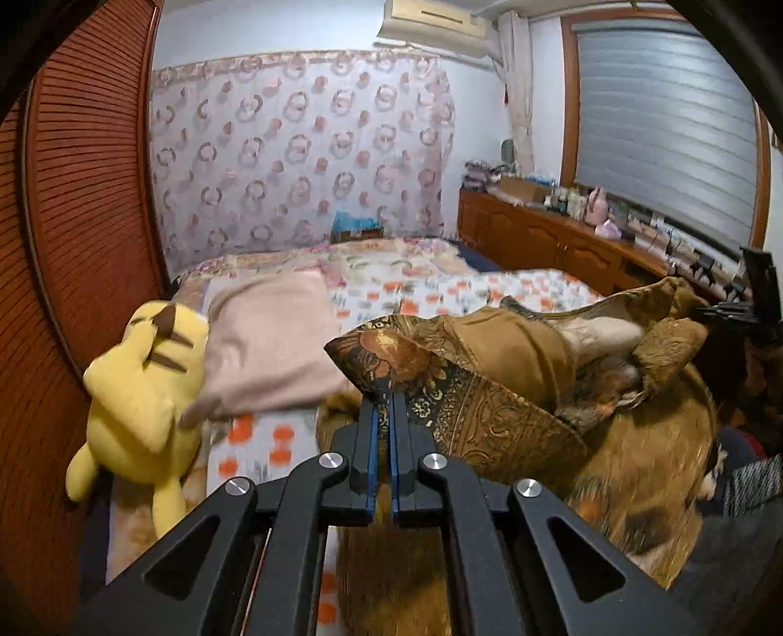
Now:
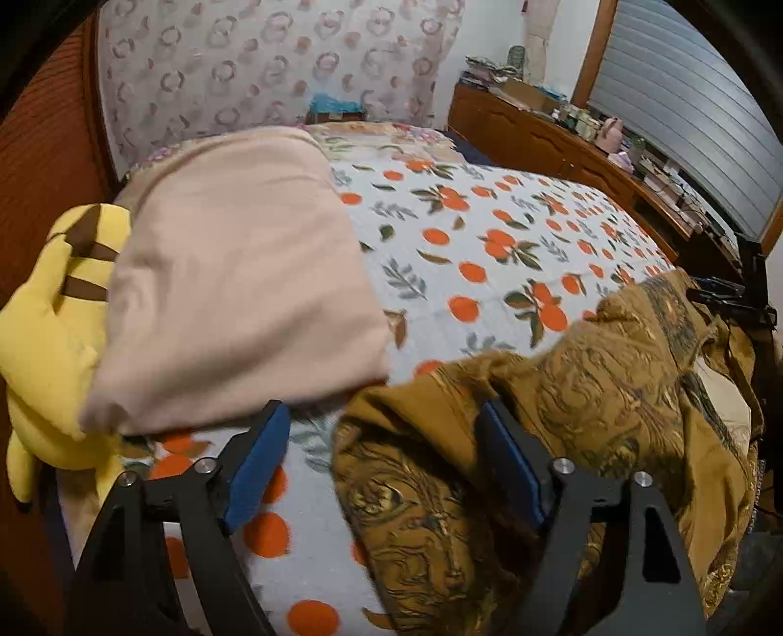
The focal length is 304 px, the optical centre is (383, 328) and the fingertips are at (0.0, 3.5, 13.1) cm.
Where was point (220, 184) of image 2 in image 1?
[270, 308]
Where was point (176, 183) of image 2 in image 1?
[242, 303]
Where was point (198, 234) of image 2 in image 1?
[260, 332]
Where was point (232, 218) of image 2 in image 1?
[277, 326]
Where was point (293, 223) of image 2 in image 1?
[308, 327]
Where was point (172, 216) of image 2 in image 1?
[242, 321]
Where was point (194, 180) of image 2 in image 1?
[252, 302]
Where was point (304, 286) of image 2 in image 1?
[312, 354]
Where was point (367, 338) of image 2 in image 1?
[336, 376]
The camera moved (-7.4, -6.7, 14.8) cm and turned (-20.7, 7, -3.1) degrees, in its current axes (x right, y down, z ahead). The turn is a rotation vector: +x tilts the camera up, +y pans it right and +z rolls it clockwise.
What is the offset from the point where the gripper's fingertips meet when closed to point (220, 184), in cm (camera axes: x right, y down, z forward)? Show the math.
Match in image 1: (270, 308)
Lens distortion: too large to triangulate
Depth ≈ 16.5 cm
Right of the camera ≈ -11.0 cm
Down from the camera ≈ -9.7 cm
Offset = (right, down, depth) - fingertips = (-11.0, -9.7, 16.5) - (0.0, 3.5, 13.1) = (-11.0, -13.2, 3.4) cm
Between the fingers? no
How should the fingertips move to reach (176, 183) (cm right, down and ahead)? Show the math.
Match in image 1: (242, 303)
Lens distortion: too large to triangulate
Depth ≈ 16.9 cm
Right of the camera ≈ -15.6 cm
Down from the camera ≈ -10.9 cm
Offset = (right, down, depth) - fingertips = (-15.6, -10.9, 16.9) - (0.0, 3.5, 13.1) = (-15.6, -14.4, 3.8) cm
Between the fingers? no
